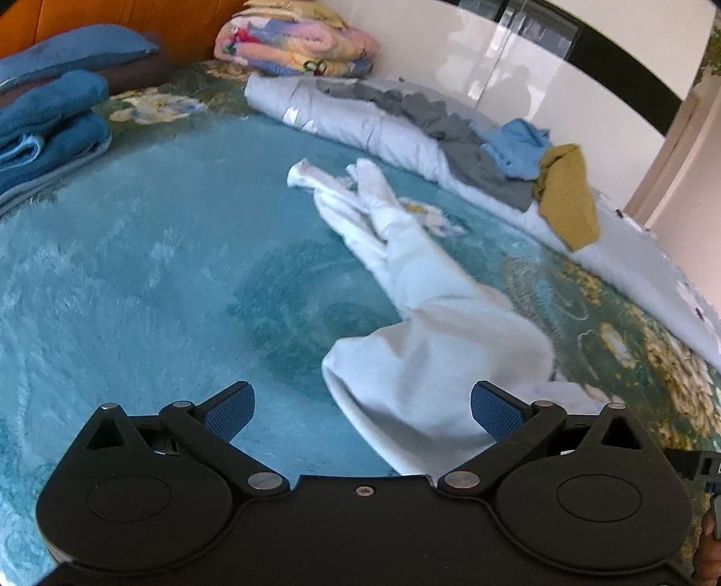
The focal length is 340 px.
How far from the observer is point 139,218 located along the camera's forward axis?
25.7cm

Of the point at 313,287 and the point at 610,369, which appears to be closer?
the point at 313,287

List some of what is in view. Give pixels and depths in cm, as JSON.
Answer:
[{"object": "white garment", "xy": [424, 325], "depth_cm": 18.5}, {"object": "bed", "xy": [135, 271], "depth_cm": 21.4}]

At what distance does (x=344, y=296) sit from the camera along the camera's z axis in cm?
27.0

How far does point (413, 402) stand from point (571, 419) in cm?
10.2

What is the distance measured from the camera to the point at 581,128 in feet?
4.442

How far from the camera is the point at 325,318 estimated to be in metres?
0.246

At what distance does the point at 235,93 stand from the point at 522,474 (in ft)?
2.746

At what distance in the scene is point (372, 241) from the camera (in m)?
0.307

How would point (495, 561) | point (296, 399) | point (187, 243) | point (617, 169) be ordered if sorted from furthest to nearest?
1. point (617, 169)
2. point (187, 243)
3. point (296, 399)
4. point (495, 561)

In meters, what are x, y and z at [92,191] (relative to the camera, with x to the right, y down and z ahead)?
(-0.294, -0.117, 0.258)

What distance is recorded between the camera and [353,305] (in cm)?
26.5

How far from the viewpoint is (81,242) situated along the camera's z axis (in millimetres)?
209

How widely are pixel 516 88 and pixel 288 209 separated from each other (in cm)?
167.5

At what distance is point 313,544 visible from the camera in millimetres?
42

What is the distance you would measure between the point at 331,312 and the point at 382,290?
0.190 feet

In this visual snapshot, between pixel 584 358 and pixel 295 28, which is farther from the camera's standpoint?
pixel 295 28

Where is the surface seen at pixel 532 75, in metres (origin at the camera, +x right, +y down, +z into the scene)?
(0.859, -1.158, 1.295)
